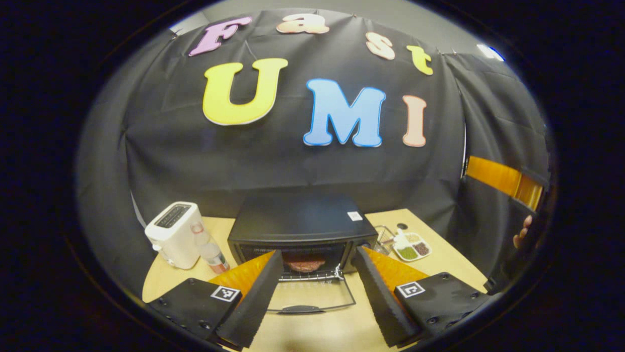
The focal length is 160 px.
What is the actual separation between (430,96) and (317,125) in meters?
0.71

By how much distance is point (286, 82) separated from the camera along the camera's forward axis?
523 mm

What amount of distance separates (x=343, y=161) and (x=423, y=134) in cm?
49.6

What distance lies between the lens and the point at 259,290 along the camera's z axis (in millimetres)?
73

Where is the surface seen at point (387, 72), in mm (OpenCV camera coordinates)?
(348, -555, 549)

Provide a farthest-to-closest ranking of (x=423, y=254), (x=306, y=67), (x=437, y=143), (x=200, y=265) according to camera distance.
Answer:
(x=437, y=143) > (x=306, y=67) > (x=423, y=254) > (x=200, y=265)

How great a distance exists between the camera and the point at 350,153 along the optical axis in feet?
2.18

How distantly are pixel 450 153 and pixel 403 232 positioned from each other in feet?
2.30

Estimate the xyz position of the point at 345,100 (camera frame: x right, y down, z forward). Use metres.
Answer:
(0.134, -0.351, 0.581)

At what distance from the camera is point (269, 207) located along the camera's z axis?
1.505 feet

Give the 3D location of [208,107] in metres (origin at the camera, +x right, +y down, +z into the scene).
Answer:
(-0.407, -0.307, 0.482)

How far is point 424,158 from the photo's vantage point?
74.0 cm

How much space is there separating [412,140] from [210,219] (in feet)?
3.58

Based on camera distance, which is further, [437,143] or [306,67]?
[437,143]

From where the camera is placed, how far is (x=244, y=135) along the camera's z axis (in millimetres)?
556

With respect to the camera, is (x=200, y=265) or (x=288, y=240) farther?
(x=200, y=265)

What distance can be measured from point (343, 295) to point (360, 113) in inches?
29.08

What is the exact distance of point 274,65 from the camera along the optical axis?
0.48m

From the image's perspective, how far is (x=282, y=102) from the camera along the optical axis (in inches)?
21.53

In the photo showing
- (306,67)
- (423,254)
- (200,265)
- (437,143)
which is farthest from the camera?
(437,143)

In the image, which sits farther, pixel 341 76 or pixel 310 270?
pixel 341 76

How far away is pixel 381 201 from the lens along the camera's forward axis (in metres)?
0.78

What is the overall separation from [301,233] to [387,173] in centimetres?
57.7
